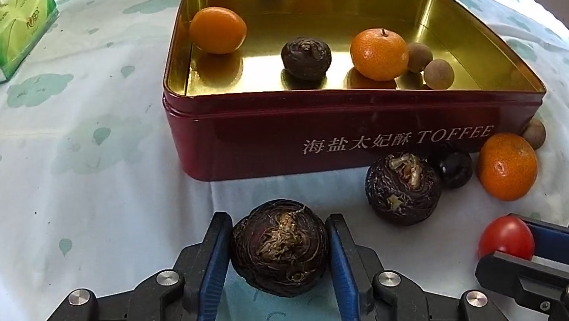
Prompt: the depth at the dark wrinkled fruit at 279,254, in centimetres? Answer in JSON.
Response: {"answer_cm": 9.7}

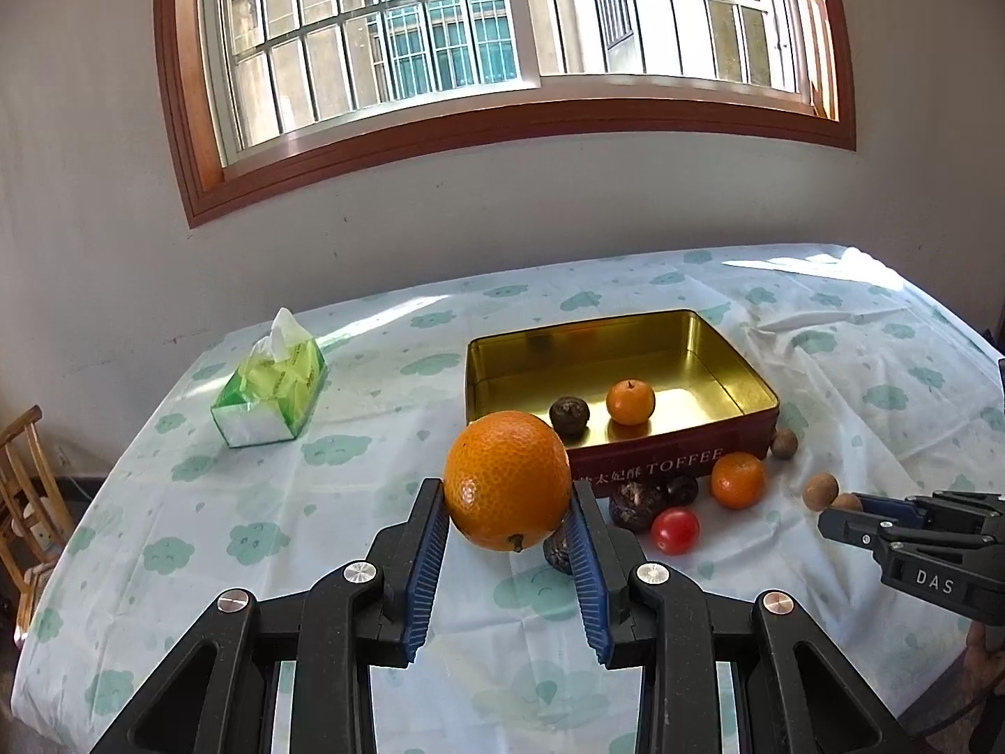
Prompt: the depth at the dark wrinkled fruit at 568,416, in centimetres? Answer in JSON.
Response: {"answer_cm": 34.8}

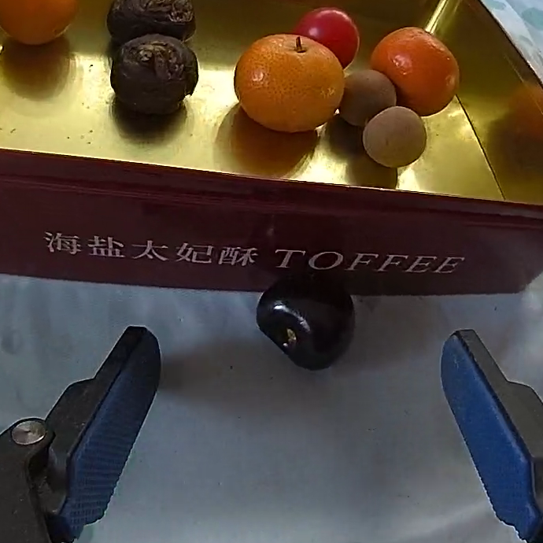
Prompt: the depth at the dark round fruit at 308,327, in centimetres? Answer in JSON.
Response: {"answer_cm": 12.3}

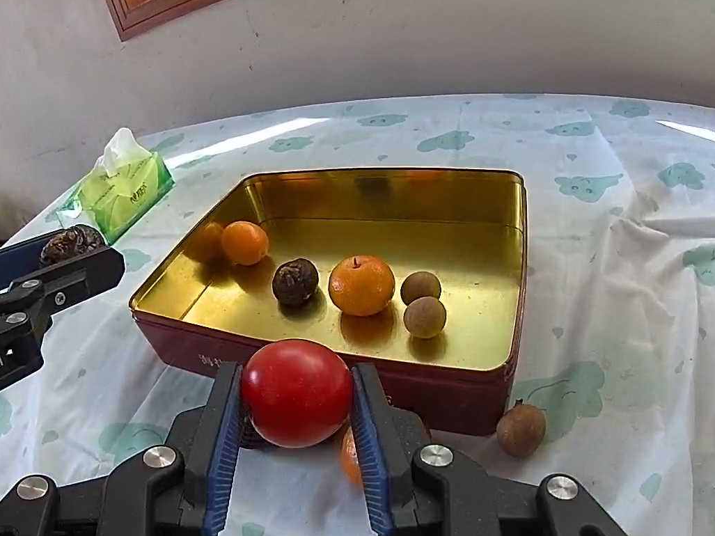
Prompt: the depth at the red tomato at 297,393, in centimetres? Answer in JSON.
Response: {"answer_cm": 10.4}

